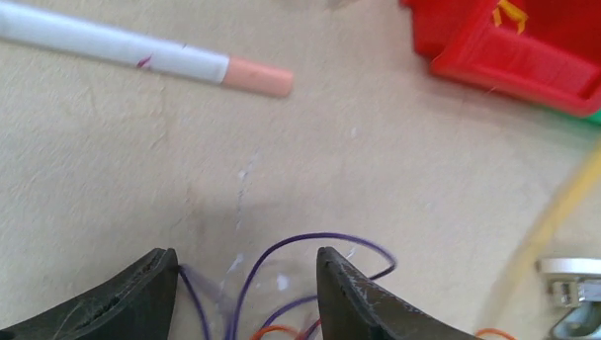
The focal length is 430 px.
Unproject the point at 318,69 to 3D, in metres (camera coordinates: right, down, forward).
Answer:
(0.008, -0.049, 0.211)

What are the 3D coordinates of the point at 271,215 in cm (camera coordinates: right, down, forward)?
(-1.3, 2.0, 18.0)

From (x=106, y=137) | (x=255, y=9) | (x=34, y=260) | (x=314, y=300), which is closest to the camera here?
(x=34, y=260)

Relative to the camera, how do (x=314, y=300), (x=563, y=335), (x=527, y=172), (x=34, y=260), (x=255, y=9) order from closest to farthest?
(x=34, y=260) → (x=314, y=300) → (x=255, y=9) → (x=563, y=335) → (x=527, y=172)

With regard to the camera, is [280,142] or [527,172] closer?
[280,142]

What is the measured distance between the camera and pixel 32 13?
14.1cm

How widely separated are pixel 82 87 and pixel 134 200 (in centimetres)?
4.7

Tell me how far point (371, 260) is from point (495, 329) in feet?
0.284

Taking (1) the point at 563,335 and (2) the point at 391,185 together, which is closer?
(2) the point at 391,185

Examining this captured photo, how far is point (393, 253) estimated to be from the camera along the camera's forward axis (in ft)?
0.679

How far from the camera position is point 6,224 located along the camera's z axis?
5.21 inches

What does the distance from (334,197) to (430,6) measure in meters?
0.120

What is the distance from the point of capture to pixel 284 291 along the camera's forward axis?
0.175 m

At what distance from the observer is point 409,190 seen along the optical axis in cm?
22.1

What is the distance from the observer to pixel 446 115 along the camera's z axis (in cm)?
24.8

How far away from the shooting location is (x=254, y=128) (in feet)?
0.610

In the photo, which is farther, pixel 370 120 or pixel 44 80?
pixel 370 120

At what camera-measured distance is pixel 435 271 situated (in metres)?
0.218

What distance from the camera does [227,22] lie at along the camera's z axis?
0.192 m

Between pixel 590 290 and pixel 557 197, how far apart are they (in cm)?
6.2

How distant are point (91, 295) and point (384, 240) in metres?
0.144

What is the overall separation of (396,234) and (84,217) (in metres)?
0.141

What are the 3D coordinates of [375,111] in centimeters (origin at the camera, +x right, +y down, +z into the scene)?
(3.8, -3.0, 22.2)
